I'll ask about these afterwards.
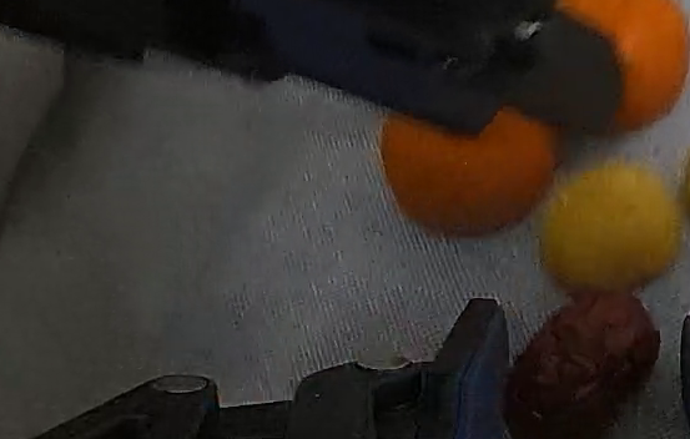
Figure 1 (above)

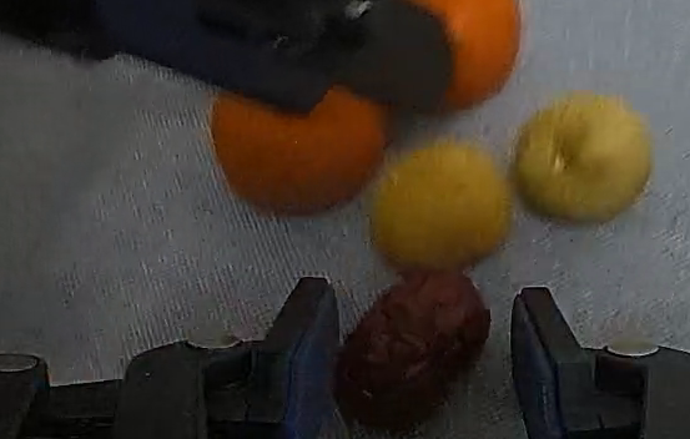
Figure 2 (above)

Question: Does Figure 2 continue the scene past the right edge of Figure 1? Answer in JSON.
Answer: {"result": "yes"}

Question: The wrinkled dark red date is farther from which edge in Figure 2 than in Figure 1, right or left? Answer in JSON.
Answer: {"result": "right"}

